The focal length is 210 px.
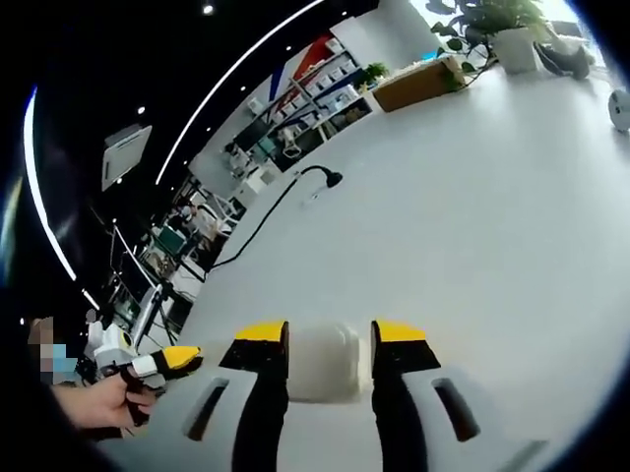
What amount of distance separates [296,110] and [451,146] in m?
5.978

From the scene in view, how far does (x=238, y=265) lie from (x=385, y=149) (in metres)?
0.429

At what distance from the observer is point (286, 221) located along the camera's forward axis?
462mm

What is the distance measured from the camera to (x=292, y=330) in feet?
0.680

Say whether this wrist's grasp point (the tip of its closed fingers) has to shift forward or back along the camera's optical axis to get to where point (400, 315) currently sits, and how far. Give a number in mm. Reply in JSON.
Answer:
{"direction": "forward", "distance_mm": 19}

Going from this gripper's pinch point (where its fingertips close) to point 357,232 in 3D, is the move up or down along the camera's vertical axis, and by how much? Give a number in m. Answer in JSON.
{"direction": "up", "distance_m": 0.052}

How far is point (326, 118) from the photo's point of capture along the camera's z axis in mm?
2825

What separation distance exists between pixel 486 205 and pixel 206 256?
2.686 m

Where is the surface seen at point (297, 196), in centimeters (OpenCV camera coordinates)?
(-7.4, -8.9, 54.4)

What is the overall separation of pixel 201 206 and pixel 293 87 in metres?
4.479

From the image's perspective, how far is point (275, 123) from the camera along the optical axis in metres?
5.519

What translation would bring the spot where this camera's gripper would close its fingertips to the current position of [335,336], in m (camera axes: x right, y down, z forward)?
(-0.003, 0.041, 0.042)

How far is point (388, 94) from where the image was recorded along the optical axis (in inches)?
22.38

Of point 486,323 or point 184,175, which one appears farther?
point 184,175

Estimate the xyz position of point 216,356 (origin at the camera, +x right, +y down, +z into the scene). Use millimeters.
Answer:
(-177, 205, 256)

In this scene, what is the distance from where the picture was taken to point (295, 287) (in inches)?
10.30

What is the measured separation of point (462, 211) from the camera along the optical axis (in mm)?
171

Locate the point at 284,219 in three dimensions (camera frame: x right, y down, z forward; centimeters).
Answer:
(-9.5, -2.3, 47.8)

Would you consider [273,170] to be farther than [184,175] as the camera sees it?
No

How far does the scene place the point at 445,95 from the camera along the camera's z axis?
0.421 m

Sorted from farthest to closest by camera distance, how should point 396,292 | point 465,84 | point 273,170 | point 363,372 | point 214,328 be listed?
point 273,170
point 465,84
point 214,328
point 396,292
point 363,372

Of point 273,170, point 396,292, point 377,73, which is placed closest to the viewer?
point 396,292

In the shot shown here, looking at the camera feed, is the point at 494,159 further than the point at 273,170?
No

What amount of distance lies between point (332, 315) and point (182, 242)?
1.976m

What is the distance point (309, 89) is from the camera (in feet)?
15.612

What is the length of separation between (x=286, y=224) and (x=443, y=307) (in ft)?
1.208

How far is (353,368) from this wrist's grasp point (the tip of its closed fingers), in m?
0.054
